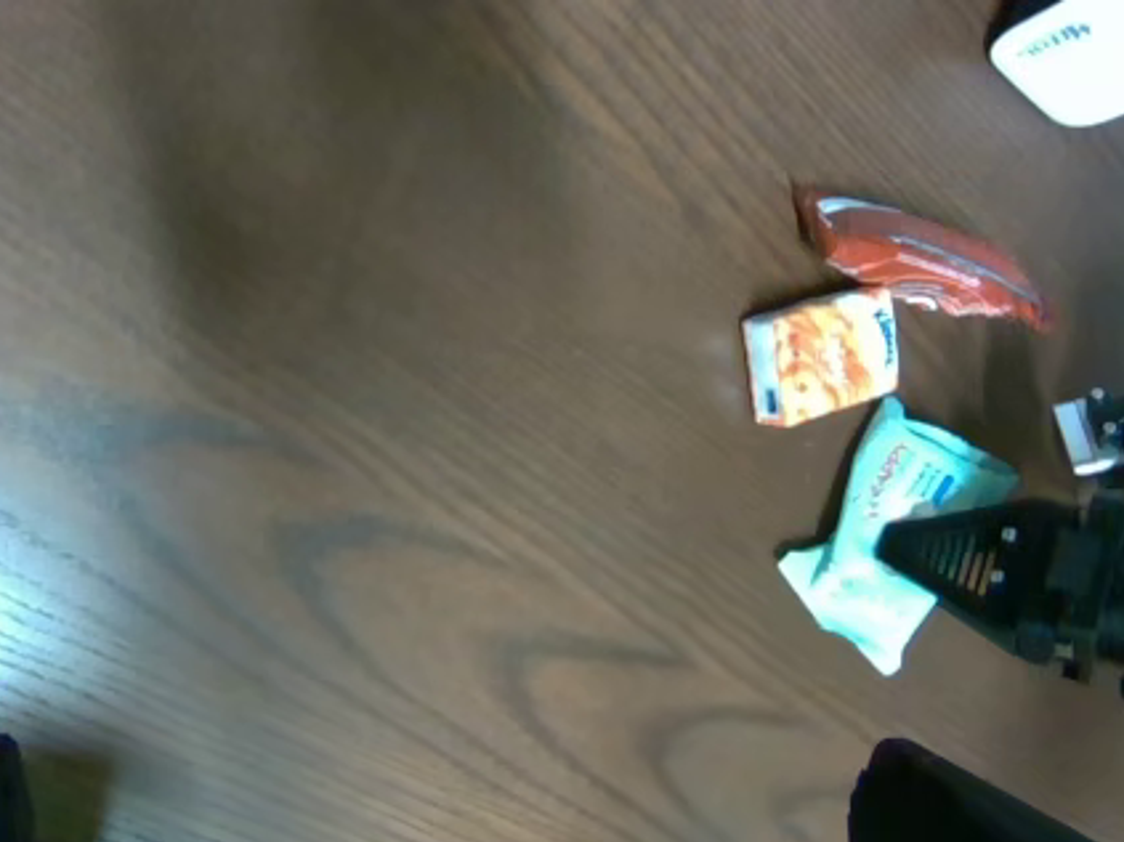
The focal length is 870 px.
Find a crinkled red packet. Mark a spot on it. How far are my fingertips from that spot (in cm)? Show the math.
Where the fingertips would meet: pixel (429, 785), depth ~ 9.5 cm
Crinkled red packet: pixel (902, 253), depth ~ 42.8 cm
Ahead = object depth - fingertip depth = 42.8 - 9.5 = 33.3 cm
Right of the fingertips ~ 23.3 cm
Down from the fingertips ~ -14.7 cm
Distance = sqrt(ahead**2 + right**2 + down**2) = sqrt(33.3**2 + 23.3**2 + (-14.7)**2) = 43.2 cm
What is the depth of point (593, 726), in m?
0.417
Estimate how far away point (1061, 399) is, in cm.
51.5
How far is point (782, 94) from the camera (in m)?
0.415
